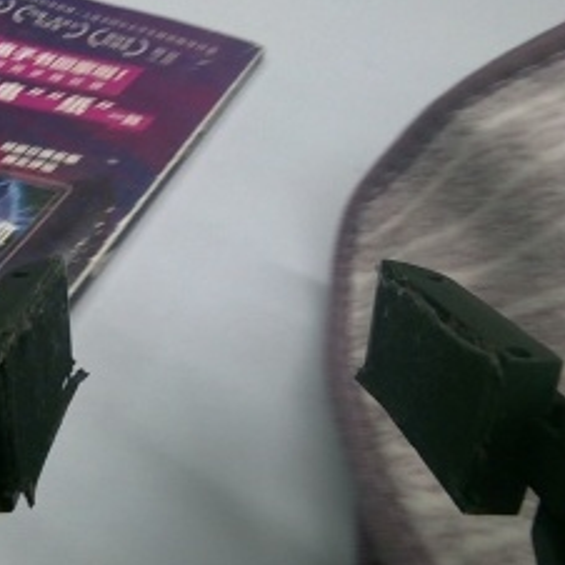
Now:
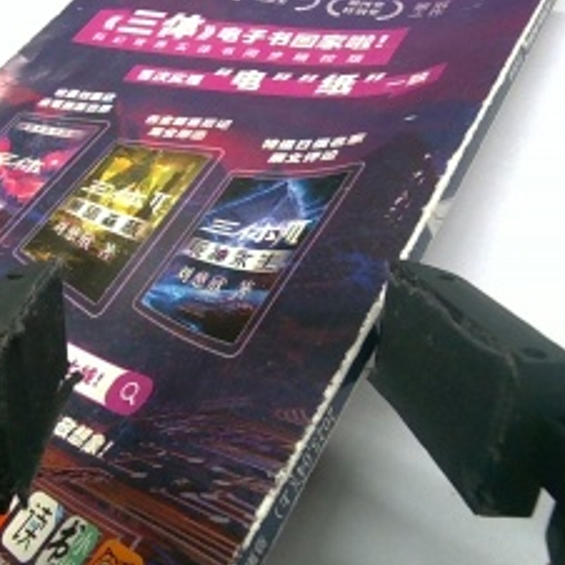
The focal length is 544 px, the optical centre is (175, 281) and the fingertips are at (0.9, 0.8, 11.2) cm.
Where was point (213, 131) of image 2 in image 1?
out of view
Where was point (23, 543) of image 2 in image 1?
out of view
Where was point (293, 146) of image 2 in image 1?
[25, 151]
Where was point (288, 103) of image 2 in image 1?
[32, 115]
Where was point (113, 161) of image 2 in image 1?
out of view
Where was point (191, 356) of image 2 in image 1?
out of view
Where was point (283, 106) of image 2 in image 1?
[28, 116]
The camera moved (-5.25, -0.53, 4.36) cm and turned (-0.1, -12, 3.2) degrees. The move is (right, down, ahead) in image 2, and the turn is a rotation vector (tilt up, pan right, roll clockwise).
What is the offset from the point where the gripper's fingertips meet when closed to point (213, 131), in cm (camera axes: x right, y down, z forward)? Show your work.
Match in image 1: out of view, so can't triangulate
Depth ~ 18.2 cm
Right of the camera = (x - centre x) * depth / focal length = (213 - 175) * 18.2 / 544 = 1.3 cm
Down from the camera = (y - centre y) * depth / focal length = (131 - 281) * 18.2 / 544 = -5.0 cm
Offset = (right, down, depth) - fingertips = (1.3, -5.0, 18.2) - (0.9, 0.8, 11.2) = (0.4, -5.8, 7.0) cm
Between the fingers? no
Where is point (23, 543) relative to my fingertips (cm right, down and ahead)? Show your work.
Match in image 1: out of view, so can't triangulate
Depth ~ 11.7 cm
Right of the camera = (x - centre x) * depth / focal length = (23 - 175) * 11.7 / 544 = -3.3 cm
Down from the camera = (y - centre y) * depth / focal length = (543 - 281) * 11.7 / 544 = 5.6 cm
Offset = (right, down, depth) - fingertips = (-3.3, 5.6, 11.7) - (0.9, 0.8, 11.2) = (-4.2, 4.8, 0.5) cm
Between the fingers? no
